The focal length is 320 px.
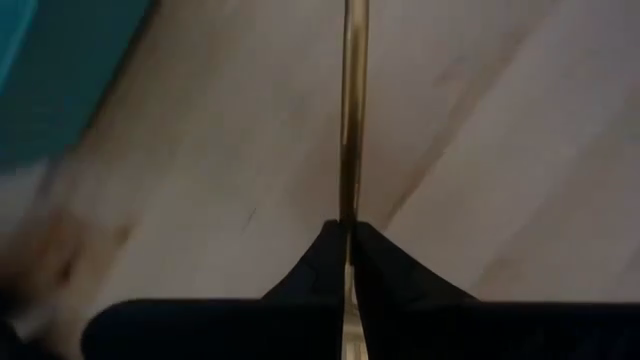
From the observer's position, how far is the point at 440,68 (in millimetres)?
125

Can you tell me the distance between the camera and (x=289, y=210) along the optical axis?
0.448 feet

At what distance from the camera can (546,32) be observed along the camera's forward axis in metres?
0.12

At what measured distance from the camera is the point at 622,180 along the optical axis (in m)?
0.13

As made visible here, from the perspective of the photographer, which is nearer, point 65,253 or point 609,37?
point 609,37

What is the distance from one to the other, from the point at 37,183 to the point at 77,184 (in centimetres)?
1.7

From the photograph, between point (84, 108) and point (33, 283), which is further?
point (33, 283)

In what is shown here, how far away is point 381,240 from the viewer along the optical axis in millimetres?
89

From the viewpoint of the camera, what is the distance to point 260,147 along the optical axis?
13.2 cm

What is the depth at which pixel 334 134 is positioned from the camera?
0.428ft

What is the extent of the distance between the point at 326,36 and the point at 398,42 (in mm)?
28

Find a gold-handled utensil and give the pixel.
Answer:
(349, 110)

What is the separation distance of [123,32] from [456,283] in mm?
167

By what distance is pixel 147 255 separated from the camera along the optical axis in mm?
141

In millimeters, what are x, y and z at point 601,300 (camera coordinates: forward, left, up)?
(140, -122, -51)

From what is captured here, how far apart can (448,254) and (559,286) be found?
0.05 metres

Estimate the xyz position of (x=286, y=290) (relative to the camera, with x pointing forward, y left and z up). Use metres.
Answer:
(0.061, 0.007, -0.020)
